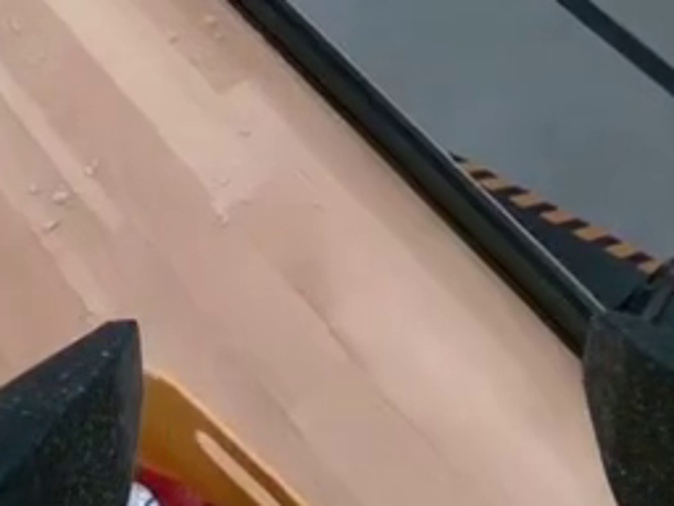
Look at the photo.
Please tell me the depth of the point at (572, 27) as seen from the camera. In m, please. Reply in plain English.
The camera is 1.89 m from the point at (572, 27).

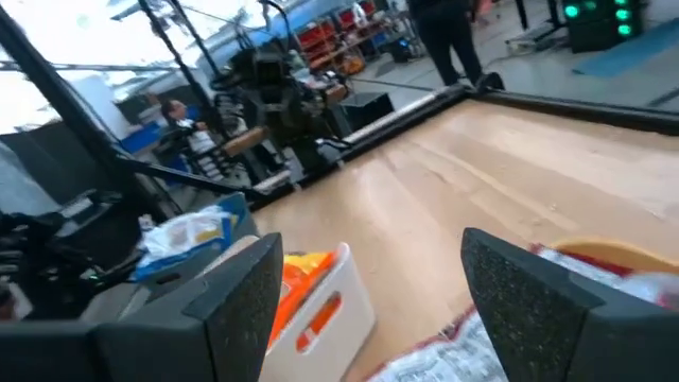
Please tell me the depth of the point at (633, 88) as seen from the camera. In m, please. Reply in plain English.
The camera is 2.15 m from the point at (633, 88).

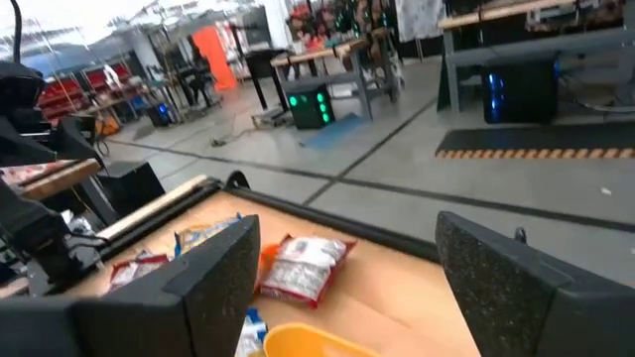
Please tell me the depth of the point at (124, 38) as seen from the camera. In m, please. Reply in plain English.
The camera is 4.87 m from the point at (124, 38).

